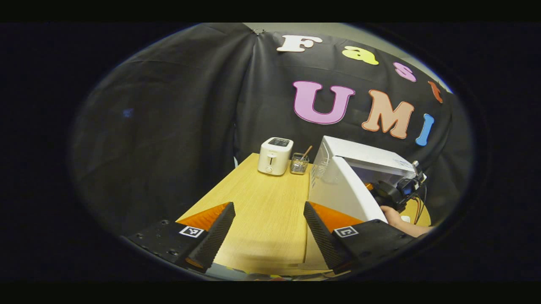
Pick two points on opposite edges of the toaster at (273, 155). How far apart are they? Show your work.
Physical span ≈ 12.4 cm
Edges: (259, 152), (288, 159)
Apparent span = √((288 − 259)² + (159 − 152)²) = 30 px
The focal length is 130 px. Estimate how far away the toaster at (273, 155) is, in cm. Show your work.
Distance = focal length × physical span ÷ apparent span = 130 × 12.4 ÷ 30 = 53.7 cm
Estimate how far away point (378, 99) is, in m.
0.471
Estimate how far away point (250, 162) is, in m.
0.662
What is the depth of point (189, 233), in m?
0.062
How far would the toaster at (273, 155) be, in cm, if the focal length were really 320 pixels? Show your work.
Distance = focal length × physical span ÷ apparent span = 320 × 12.4 ÷ 30 = 132.3 cm
